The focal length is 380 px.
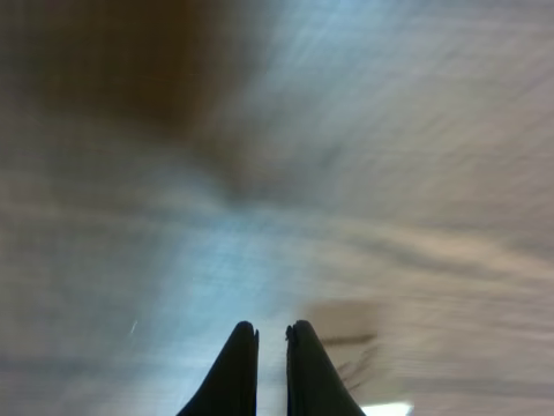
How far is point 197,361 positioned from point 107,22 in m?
0.117

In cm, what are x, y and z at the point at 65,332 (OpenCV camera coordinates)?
(-7.4, 4.3, 12.8)

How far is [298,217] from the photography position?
11.8 centimetres

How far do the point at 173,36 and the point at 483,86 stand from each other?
0.276 feet

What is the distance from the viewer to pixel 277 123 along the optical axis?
10.3 cm

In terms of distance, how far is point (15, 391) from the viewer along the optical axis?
13.8cm

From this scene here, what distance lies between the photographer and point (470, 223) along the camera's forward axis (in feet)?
0.418

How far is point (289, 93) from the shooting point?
0.326 ft

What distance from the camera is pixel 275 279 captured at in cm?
12.8

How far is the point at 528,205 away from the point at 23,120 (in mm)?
154

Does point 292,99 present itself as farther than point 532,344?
No

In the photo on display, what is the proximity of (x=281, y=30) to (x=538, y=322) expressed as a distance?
0.155 metres

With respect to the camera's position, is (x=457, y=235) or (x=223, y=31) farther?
(x=457, y=235)

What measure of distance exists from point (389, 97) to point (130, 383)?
0.452ft

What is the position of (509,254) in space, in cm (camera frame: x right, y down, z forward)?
(8.4, 1.7, 13.6)

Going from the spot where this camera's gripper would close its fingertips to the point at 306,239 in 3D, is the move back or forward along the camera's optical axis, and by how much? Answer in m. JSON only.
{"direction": "forward", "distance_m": 0.027}

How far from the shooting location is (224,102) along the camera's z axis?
0.098 meters

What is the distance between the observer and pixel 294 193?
0.373 feet

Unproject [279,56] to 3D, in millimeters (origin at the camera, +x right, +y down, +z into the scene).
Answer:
(1, -38, 95)

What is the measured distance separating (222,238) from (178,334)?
44 mm

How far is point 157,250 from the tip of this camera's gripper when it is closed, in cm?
4.6

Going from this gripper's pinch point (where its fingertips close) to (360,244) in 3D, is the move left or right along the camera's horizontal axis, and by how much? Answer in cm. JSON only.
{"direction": "right", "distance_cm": 3.1}

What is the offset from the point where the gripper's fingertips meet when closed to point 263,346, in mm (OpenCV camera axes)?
(-2, 19, 48)

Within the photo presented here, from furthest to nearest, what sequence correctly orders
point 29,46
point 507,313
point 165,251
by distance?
point 507,313 > point 165,251 > point 29,46

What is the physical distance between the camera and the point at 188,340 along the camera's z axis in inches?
5.38

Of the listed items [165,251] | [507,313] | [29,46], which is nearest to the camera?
[29,46]
